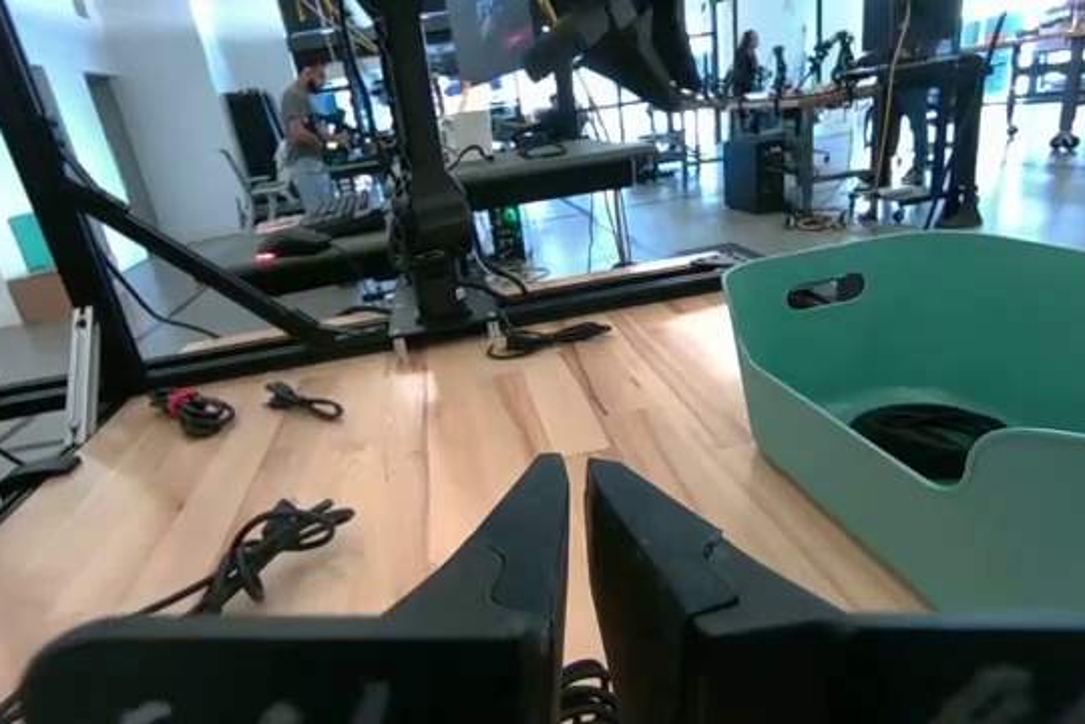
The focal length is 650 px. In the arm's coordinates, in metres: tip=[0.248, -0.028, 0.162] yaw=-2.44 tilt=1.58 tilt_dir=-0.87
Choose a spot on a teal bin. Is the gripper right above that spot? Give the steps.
Teal bin: at (1009, 328)
Where the gripper would land: below the picture
Gap right in the picture ~ 0.285 m
Gap up in the picture ~ 0.296 m
Picture right, in the arm's axes = (cos(yaw), sin(yaw)) = (cos(-2.44), sin(-2.44)) = (-0.764, -0.645)
Picture up, in the arm's axes = (-sin(yaw), cos(yaw)) = (0.645, -0.764)
Move = gap right * picture right + gap up * picture up = 0.285 * (-0.764, -0.645) + 0.296 * (0.645, -0.764) = (-0.027, -0.410) m
New position = tip + move = (0.248, -0.028) + (-0.027, -0.410) = (0.221, -0.438) m
Length of the move = sqrt((-0.027)**2 + (-0.410)**2) = 0.411 m
Lined up (within 0.02 m)? 0.411 >= 0.02, so no
